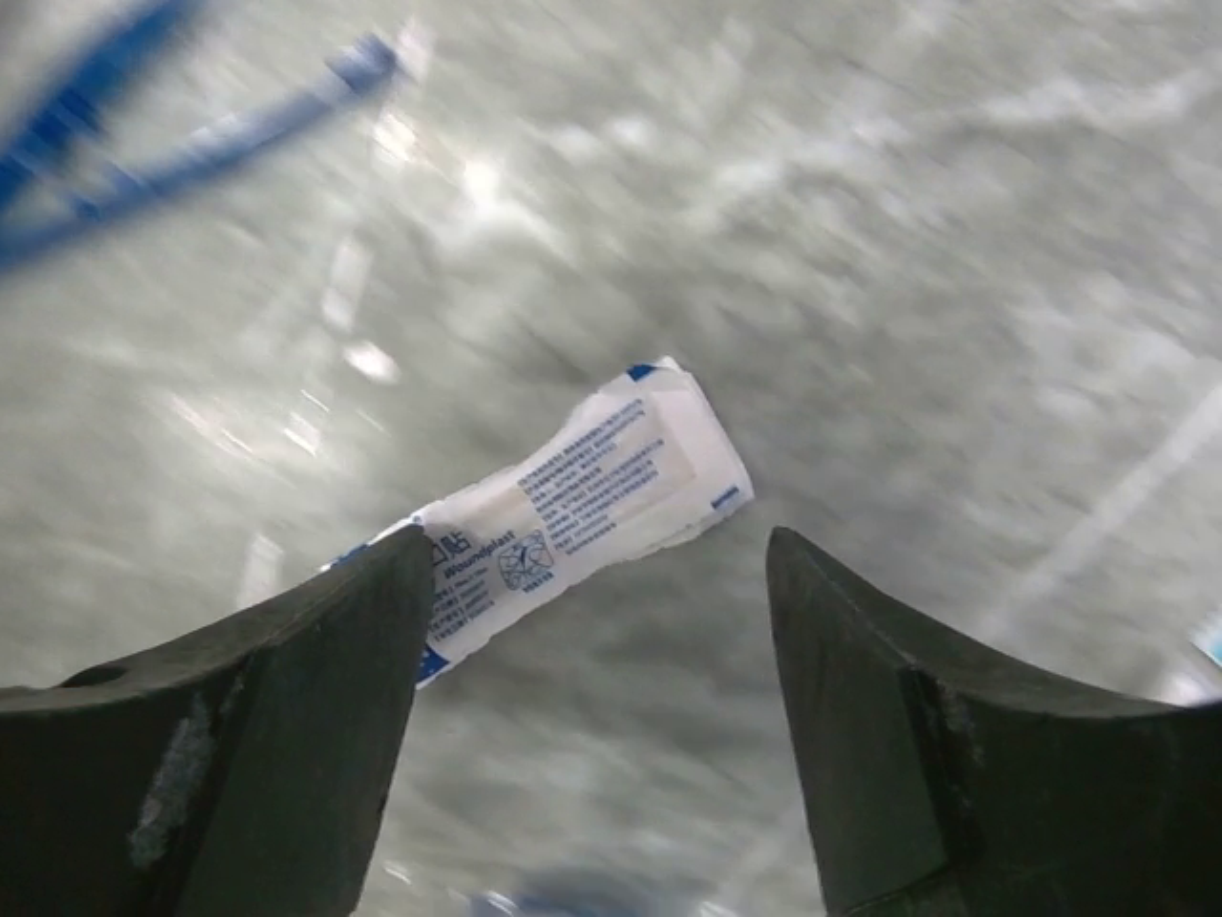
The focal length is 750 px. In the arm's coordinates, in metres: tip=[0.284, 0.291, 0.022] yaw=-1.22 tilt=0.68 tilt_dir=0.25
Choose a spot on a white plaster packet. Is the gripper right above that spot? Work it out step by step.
White plaster packet: pixel (642, 469)
Where the gripper would land: (597, 538)
Offset right in the picture ≈ 0.009 m
Offset up in the picture ≈ 0.015 m
Picture right, in the arm's axes = (cos(yaw), sin(yaw)) = (cos(-1.22), sin(-1.22)) = (0.344, -0.939)
Picture up, in the arm's axes = (-sin(yaw), cos(yaw)) = (0.939, 0.344)
Move = offset right × picture right + offset up × picture up = 0.009 × (0.344, -0.939) + 0.015 × (0.939, 0.344) = (0.017, -0.003) m
New position = tip + move = (0.284, 0.291) + (0.017, -0.003) = (0.301, 0.288) m
Length of the move = √(0.017² + (-0.003)²) = 0.017 m
Lined up (within 0.02 m)? 0.017 < 0.02, so yes
